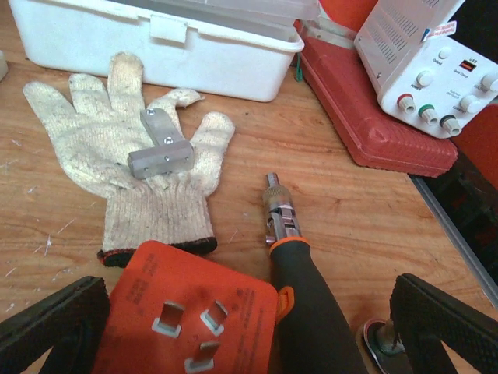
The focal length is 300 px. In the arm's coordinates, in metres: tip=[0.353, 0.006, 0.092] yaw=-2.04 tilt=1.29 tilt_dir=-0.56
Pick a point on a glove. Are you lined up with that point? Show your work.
Glove: pixel (94, 132)
Going straight down, the gripper lands at: (234, 316)
Offset right in the picture ≈ -0.106 m
Offset up in the picture ≈ 0.150 m
Picture right, in the arm's axes = (cos(yaw), sin(yaw)) = (cos(-2.04), sin(-2.04)) = (-0.452, -0.892)
Picture up, in the arm's axes = (-sin(yaw), cos(yaw)) = (0.892, -0.452)
Move = offset right × picture right + offset up × picture up = -0.106 × (-0.452, -0.892) + 0.150 × (0.892, -0.452) = (0.182, 0.027) m
New position = tip + move = (0.353, 0.006) + (0.182, 0.027) = (0.535, 0.033) m
Length of the move = √(0.182² + 0.027²) = 0.184 m
Lined up (within 0.02 m)? 0.184 ≥ 0.02, so no
